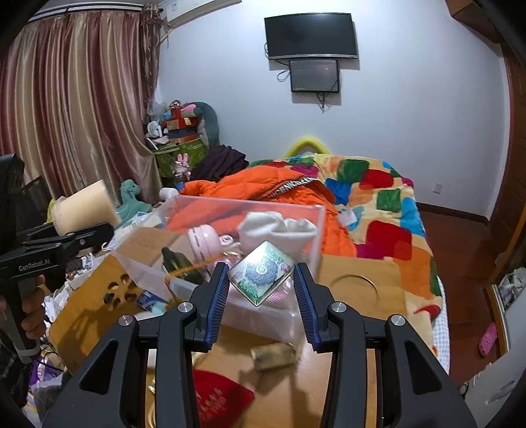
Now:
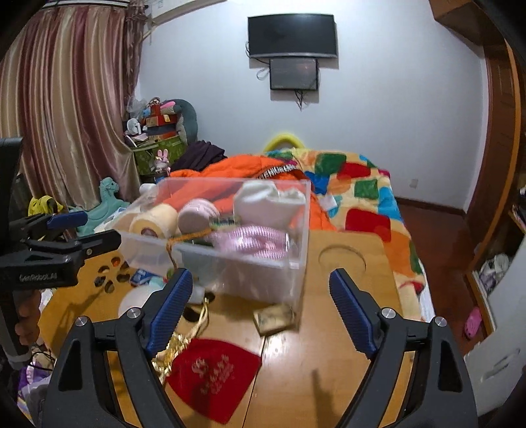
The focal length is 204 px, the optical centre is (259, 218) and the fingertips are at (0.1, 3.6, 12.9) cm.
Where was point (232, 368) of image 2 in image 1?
[224, 401]
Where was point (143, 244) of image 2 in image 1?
[144, 272]
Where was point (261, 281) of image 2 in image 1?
[263, 316]
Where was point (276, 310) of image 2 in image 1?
[275, 348]
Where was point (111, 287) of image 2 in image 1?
[119, 305]
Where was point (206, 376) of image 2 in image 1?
[199, 405]
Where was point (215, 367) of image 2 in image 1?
[207, 398]
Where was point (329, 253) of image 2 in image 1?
[340, 283]
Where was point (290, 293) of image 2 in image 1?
[291, 331]
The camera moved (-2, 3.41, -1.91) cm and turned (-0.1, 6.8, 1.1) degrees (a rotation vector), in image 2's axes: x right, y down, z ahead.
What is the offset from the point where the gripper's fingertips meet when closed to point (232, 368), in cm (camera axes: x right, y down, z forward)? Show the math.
Same point in image 1: (224, 401)
Lens distortion: too large to triangulate
Depth ≈ 14.0 cm
Right of the camera ≈ -2.3 cm
Down from the camera ≈ 13.0 cm
From the fingertips = (right, down, depth) - fingertips = (-2.3, 13.0, 14.0) - (0.1, 3.6, 12.9) = (-2.4, 9.4, 1.1) cm
Would the fingertips close on that exact spot? no
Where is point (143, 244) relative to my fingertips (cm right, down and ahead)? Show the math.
Same point in image 1: (144, 272)
Lens distortion: too large to triangulate
Depth ≈ 20.1 cm
Right of the camera ≈ -13.0 cm
Down from the camera ≈ 2.9 cm
From the fingertips = (right, down, depth) - fingertips = (-13.0, 2.9, 20.1) - (0.1, 3.6, 12.9) = (-13.1, -0.7, 7.2) cm
Would the fingertips close on that exact spot? no
